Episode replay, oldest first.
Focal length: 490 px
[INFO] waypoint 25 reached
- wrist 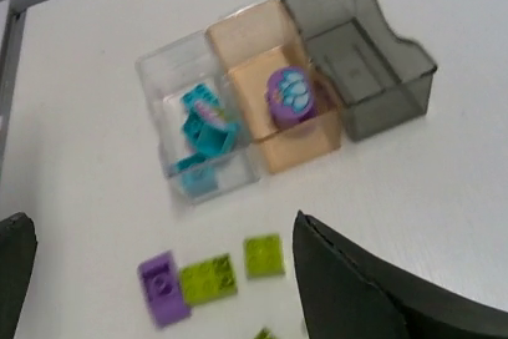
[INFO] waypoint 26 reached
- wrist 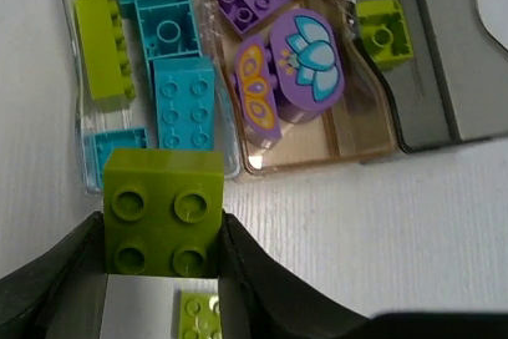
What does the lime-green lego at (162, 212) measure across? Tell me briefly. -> 3.0 centimeters or so.
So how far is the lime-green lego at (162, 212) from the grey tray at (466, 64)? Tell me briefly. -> That's roughly 26.5 centimeters.
